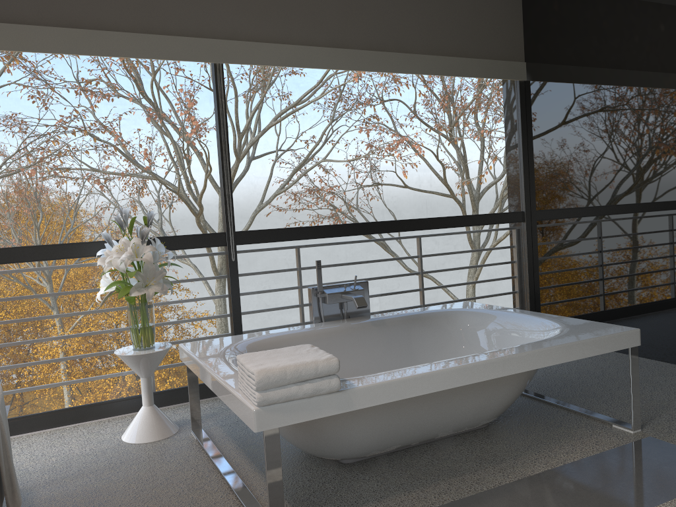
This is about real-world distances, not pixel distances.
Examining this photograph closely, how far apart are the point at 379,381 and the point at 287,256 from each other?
3.43 meters

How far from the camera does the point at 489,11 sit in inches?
188

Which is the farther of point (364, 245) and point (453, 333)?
point (364, 245)

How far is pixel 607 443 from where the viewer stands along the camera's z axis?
2739mm

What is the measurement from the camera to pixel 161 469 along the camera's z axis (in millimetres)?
2763

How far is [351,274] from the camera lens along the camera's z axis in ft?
18.9

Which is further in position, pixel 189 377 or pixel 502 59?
pixel 502 59

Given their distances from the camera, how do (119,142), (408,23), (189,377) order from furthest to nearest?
(119,142) → (408,23) → (189,377)

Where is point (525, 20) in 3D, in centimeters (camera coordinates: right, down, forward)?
(157, -190, 490)

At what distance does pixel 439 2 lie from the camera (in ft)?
14.9

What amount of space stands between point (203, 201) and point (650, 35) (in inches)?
149

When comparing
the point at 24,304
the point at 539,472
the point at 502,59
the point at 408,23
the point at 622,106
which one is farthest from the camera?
the point at 24,304

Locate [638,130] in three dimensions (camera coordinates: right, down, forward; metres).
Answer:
(2.08, -0.81, 4.04)

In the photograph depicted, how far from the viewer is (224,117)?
12.6ft

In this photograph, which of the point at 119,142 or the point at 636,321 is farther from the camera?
the point at 119,142

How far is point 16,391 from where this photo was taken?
21.8 ft

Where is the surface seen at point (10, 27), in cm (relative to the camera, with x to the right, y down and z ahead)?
(-184, -123, 328)

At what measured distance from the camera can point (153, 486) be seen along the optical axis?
8.50 ft

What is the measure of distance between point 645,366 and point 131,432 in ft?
10.8

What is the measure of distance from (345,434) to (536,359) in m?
0.89

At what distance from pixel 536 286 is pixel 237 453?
10.3 feet

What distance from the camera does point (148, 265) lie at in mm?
3120

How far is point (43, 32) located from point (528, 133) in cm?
369
